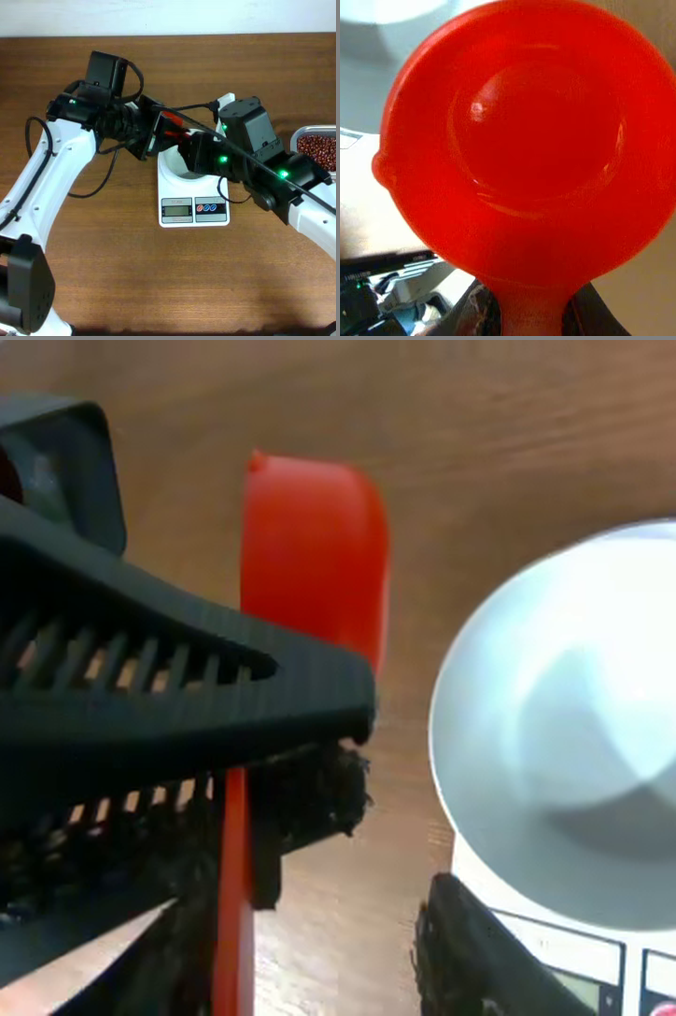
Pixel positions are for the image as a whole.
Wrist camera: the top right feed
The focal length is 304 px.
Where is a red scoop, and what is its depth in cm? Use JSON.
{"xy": [538, 140], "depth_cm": 9.5}
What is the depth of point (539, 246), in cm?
9.0
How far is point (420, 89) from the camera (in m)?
0.077
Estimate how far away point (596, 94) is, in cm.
8.7
